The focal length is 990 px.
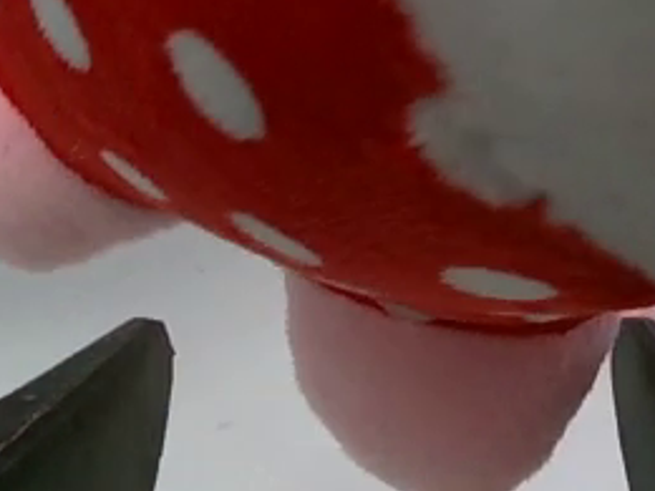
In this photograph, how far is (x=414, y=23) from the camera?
0.055m

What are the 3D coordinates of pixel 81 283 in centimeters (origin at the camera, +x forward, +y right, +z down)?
(48.7, -11.7, 1.8)

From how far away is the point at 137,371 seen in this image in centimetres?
13.2

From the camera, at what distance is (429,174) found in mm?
62

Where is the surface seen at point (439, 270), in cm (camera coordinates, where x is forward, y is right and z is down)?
(7.2, 0.8, 0.2)

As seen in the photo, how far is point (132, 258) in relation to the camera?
50.1cm

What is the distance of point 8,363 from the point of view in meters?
0.458

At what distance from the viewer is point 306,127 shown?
6.5cm

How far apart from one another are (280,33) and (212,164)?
0.057 ft

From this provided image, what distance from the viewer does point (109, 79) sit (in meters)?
0.077

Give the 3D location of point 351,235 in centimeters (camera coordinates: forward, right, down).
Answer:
(7.3, 0.2, -0.1)

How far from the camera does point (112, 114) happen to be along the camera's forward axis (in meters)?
0.082

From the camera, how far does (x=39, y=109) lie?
97 millimetres

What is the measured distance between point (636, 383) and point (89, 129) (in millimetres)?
84
